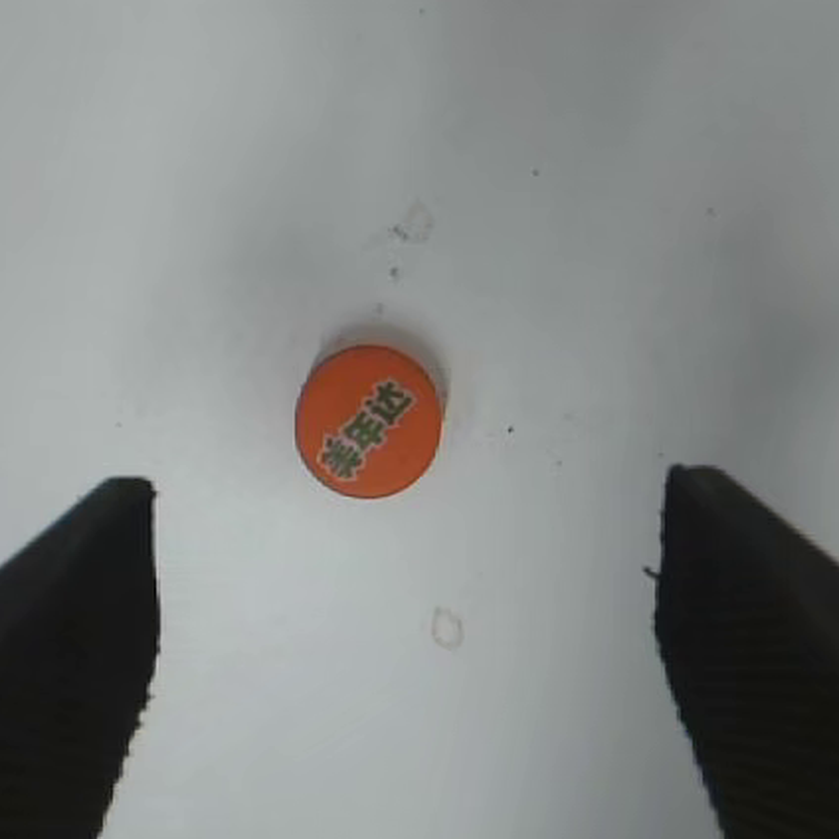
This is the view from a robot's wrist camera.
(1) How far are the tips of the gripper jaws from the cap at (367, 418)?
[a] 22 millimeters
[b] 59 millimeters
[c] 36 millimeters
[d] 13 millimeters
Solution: [b]
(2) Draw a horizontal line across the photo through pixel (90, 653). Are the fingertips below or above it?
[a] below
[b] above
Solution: [b]
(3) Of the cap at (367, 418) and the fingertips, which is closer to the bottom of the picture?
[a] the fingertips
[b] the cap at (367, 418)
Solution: [a]
